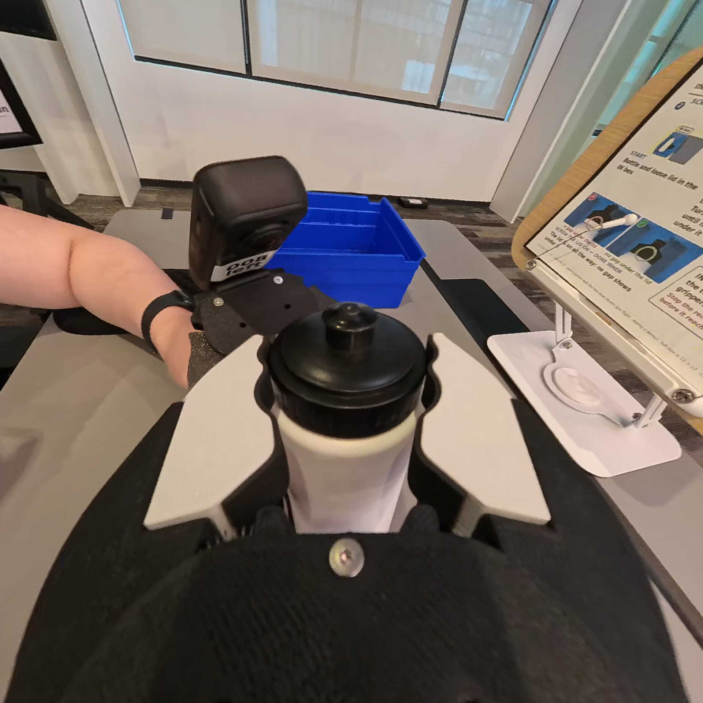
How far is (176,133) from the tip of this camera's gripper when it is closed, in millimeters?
2915

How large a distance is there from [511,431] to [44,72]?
9.420 ft

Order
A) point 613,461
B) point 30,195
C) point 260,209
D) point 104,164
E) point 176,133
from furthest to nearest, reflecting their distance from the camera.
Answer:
point 176,133
point 104,164
point 30,195
point 613,461
point 260,209

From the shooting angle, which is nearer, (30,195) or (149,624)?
(149,624)

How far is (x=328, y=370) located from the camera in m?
0.108

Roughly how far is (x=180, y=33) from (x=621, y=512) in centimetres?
303.9

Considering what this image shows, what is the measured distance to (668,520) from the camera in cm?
30.4

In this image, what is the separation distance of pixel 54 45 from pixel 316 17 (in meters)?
1.561

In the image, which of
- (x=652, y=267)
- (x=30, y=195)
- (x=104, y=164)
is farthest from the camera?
(x=104, y=164)

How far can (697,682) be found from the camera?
0.221 m

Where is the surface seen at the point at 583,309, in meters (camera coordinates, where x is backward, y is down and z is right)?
(-0.296, -0.042, 0.233)

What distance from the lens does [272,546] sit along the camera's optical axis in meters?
0.052

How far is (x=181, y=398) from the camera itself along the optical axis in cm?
32.4

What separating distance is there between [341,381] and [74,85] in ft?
9.181

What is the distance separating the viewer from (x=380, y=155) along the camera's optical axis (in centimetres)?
265.3

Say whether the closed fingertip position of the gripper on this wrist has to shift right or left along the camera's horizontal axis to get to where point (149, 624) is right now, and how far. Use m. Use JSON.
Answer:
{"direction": "left", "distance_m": 0.028}

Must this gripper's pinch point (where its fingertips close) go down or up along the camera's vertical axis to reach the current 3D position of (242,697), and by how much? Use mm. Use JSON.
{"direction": "down", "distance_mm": 50}

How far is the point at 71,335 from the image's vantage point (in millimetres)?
362

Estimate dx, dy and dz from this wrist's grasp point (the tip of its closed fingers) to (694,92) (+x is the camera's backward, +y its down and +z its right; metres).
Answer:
(-0.122, -0.228, 0.312)

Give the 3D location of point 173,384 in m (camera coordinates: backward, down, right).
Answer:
(-0.335, 0.038, -0.202)

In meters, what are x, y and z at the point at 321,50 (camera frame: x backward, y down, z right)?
(-2.124, -2.169, -0.215)

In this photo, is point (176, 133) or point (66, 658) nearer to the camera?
point (66, 658)

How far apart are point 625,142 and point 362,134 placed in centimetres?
273.7

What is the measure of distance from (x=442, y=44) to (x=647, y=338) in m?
3.124

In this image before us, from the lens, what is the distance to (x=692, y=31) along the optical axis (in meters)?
2.608

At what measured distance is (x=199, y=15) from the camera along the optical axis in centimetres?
186.0

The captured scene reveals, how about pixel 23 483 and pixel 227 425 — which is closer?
pixel 227 425
